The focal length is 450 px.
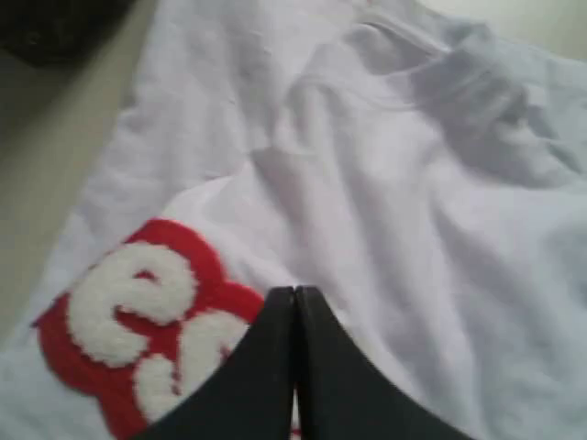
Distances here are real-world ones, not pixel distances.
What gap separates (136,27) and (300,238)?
165mm

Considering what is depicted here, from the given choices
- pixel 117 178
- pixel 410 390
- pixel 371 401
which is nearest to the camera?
pixel 371 401

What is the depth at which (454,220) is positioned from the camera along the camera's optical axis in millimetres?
217

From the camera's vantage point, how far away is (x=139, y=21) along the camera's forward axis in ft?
0.89

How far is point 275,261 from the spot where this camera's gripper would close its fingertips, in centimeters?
9.0

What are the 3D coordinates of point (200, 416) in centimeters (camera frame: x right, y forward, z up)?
(-1.3, 6.3, -3.0)

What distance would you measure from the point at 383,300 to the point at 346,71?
130mm

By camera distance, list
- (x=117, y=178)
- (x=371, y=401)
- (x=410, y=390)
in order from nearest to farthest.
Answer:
1. (x=371, y=401)
2. (x=410, y=390)
3. (x=117, y=178)

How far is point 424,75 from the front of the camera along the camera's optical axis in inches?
10.03

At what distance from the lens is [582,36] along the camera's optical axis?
27.5 centimetres

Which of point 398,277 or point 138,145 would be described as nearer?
point 398,277

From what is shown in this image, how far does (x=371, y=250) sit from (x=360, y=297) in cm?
2.3

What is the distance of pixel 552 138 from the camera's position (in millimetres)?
242

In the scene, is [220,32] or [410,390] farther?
[220,32]

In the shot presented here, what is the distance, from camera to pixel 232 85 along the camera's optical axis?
25.7 centimetres

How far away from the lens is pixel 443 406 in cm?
18.5

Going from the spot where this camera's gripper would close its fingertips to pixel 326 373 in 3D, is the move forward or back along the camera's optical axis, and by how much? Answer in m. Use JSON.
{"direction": "back", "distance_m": 0.043}

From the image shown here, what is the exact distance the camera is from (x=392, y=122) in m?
0.24

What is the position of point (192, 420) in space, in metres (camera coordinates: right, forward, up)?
(-0.014, 0.062, -0.030)

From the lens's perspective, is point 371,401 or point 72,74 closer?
point 371,401

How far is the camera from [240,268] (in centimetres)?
20.3

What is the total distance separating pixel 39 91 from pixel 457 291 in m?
0.25

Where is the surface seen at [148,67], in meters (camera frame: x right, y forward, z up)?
(-0.083, 0.261, 0.076)

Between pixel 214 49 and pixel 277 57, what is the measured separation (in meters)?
0.04

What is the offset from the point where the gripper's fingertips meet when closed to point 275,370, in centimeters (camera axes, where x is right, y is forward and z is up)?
(-0.4, -4.2, 0.3)

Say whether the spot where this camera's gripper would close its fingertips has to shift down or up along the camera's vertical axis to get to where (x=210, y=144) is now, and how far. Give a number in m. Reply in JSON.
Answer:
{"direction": "up", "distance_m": 0.062}
